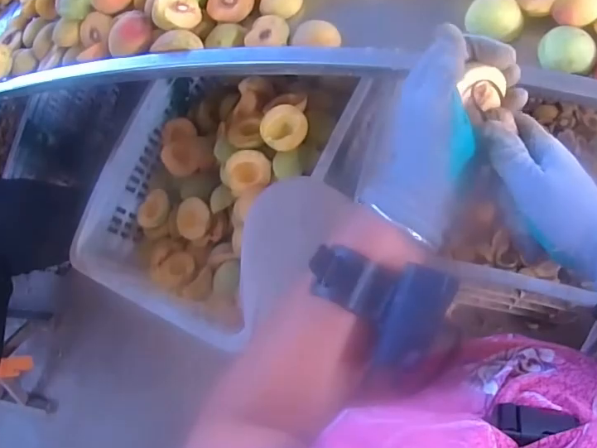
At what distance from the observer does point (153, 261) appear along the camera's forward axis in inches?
32.46

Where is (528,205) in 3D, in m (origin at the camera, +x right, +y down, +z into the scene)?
(0.145, -0.016, 0.303)

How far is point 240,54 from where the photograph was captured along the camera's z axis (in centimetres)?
53.3

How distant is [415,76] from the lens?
0.34 m

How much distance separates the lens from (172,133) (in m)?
0.85

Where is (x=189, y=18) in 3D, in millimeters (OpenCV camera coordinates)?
(-143, -250, 575)

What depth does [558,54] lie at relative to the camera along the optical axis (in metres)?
0.45

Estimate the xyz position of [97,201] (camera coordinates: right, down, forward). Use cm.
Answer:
(-32.4, -5.0, 77.3)

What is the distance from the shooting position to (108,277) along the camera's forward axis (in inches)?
28.64

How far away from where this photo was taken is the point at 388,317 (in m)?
0.32

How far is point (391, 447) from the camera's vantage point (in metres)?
0.22

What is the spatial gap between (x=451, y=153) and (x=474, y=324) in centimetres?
51.5

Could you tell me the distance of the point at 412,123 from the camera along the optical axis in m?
0.33
